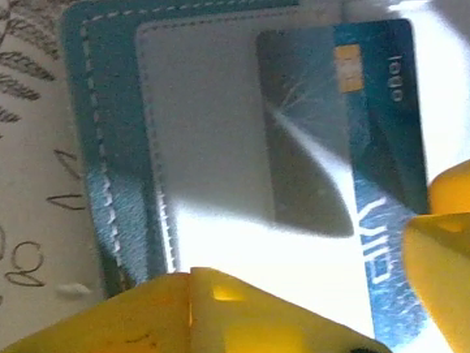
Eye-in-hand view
**Measuring x from the photo's centre, increasing to the right, is the teal card holder near (x=102, y=137)'s horizontal error positive or negative?**
negative

**Someone directly behind the camera, looking where it looks, wants to face the blue credit card near (x=340, y=121). Should they turn right or left?**
right

